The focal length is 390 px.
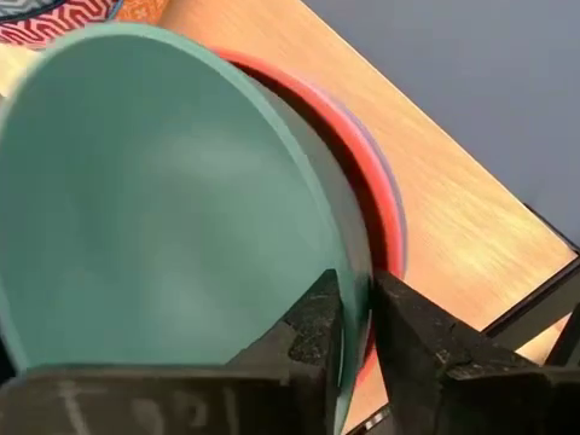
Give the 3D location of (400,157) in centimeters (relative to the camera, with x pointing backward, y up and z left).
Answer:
(-21.5, 3.4, -6.2)

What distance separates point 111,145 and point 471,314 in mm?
205

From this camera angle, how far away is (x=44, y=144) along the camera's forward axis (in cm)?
15.3

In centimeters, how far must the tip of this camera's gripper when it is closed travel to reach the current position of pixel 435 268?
13.0

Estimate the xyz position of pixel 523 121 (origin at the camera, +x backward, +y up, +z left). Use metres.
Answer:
(-0.313, 0.081, -0.198)

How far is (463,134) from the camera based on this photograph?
0.335 m

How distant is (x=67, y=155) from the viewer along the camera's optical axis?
0.161 m

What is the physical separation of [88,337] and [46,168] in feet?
0.234

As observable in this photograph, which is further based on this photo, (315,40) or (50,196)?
(315,40)

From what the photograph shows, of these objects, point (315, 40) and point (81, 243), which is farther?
point (315, 40)

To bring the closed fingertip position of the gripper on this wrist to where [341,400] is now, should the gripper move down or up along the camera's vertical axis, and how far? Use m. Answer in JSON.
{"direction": "down", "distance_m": 0.024}

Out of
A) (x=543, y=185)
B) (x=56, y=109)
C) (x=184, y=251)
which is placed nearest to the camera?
(x=56, y=109)

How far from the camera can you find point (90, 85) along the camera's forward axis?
5.56 inches

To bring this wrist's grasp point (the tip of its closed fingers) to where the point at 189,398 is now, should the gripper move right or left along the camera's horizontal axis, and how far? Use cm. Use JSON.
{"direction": "left", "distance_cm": 2.8}

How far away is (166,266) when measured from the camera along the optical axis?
0.184 metres

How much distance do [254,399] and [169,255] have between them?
158mm

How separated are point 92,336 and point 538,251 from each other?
0.220m

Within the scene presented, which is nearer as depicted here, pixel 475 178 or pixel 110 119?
pixel 110 119

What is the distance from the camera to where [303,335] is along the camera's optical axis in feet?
0.220

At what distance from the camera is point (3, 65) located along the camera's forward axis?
303 millimetres

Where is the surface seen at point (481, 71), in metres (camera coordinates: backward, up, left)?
(-0.317, 0.123, -0.163)

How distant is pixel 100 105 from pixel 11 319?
0.088 meters

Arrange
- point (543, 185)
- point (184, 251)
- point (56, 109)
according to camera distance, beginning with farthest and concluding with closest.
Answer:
point (543, 185) > point (184, 251) > point (56, 109)

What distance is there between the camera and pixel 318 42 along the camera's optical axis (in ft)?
0.731

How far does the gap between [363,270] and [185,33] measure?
0.216 meters

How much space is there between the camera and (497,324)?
0.215 meters

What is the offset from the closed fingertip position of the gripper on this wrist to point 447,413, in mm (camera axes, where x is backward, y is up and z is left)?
(52, -10, -4)
